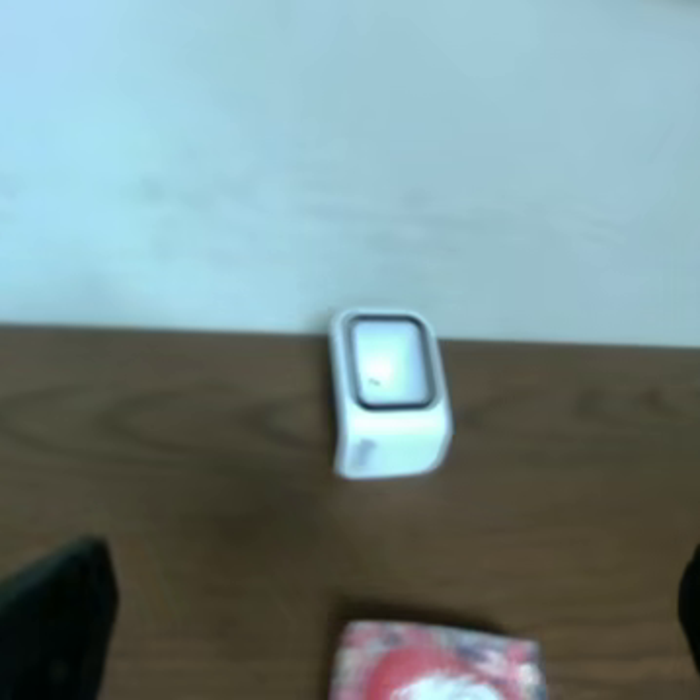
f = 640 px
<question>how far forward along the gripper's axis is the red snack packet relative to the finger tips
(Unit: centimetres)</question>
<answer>18.2</answer>
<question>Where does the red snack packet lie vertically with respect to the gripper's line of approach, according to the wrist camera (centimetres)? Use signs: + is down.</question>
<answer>25.6</answer>
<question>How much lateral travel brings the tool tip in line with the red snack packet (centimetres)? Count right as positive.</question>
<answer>0.5</answer>
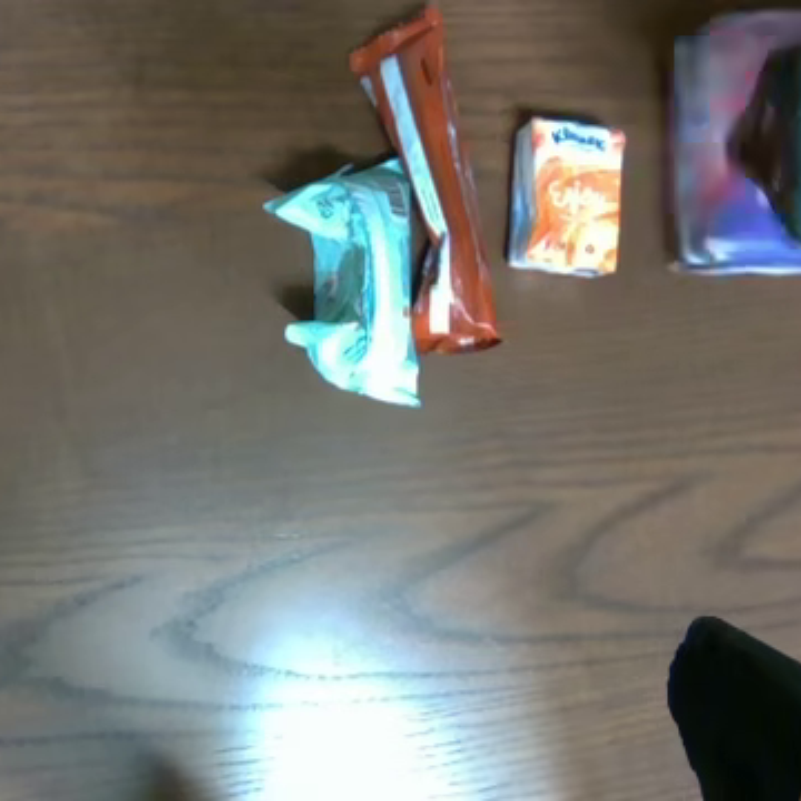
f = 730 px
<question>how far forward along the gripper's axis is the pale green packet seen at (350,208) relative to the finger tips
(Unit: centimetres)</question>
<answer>27.0</answer>
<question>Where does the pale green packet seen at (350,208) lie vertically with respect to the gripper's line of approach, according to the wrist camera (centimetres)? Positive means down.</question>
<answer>-0.6</answer>
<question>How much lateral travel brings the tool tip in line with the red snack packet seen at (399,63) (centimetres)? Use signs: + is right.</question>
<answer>3.7</answer>
